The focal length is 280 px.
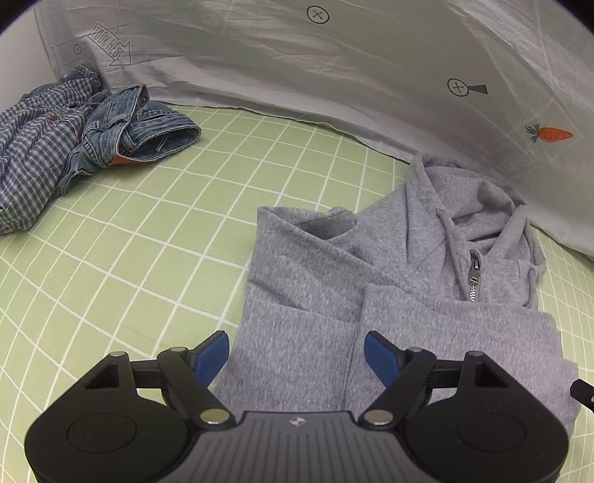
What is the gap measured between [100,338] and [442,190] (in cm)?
36.1

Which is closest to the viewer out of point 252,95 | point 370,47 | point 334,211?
point 334,211

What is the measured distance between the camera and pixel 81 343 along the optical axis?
0.554 feet

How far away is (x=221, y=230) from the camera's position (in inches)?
9.47

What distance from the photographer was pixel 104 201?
0.803 ft

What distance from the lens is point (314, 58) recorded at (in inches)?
11.16

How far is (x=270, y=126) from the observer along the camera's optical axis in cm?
34.2

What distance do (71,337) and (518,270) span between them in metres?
0.41

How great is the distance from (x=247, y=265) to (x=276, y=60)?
0.29 meters

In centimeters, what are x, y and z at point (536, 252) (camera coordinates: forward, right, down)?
(27.3, 32.4, -2.7)

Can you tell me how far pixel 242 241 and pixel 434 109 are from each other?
0.960 ft

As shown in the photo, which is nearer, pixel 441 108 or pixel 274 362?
pixel 274 362

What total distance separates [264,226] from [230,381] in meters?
0.11

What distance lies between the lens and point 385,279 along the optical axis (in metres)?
0.20

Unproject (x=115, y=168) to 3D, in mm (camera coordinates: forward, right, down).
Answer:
(275, -225, -128)

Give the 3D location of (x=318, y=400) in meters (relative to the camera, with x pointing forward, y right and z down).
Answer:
(0.164, 0.014, 0.082)

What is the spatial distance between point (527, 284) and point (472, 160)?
8.00 inches

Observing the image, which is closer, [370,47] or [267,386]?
[267,386]

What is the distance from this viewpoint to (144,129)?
10.18 inches

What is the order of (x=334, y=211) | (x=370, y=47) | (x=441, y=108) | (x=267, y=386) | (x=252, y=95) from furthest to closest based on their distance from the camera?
(x=252, y=95) > (x=441, y=108) > (x=370, y=47) > (x=334, y=211) > (x=267, y=386)

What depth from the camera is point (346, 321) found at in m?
0.19

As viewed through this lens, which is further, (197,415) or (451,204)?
(451,204)

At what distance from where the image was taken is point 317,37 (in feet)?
0.84
